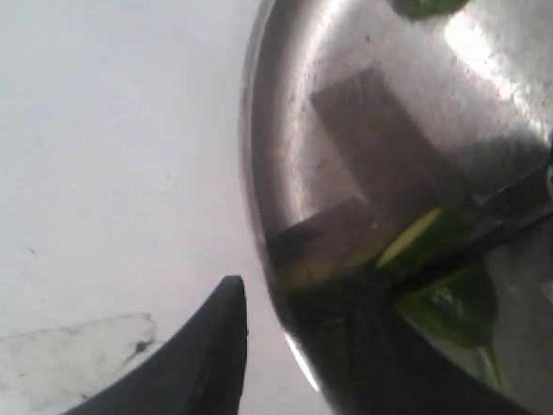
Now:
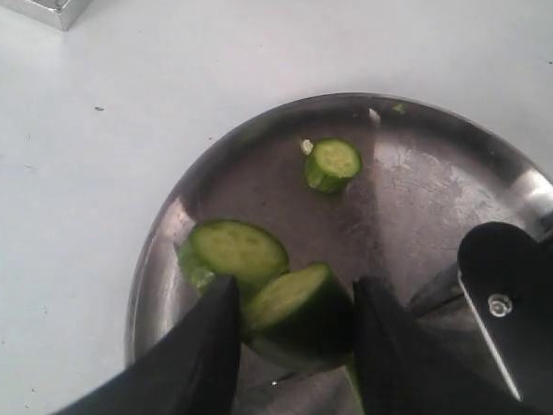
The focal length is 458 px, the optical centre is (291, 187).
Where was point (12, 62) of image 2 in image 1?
out of view
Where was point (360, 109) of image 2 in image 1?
out of view
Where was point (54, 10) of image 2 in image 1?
out of view
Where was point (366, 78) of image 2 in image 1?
out of view
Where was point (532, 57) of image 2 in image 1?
out of view
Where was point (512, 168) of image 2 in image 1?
out of view
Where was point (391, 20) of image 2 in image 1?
out of view
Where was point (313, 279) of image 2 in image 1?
moved
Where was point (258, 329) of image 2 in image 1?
on the gripper
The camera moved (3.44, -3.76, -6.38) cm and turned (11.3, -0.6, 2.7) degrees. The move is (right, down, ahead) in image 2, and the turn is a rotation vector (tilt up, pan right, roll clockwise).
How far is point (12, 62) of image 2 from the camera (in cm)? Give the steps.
Same point in image 1: out of view, so can't triangulate
Depth by eye ≈ 26.0 cm
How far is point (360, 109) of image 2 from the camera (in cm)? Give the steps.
Same point in image 1: out of view, so can't triangulate
Depth by eye ≈ 28.5 cm
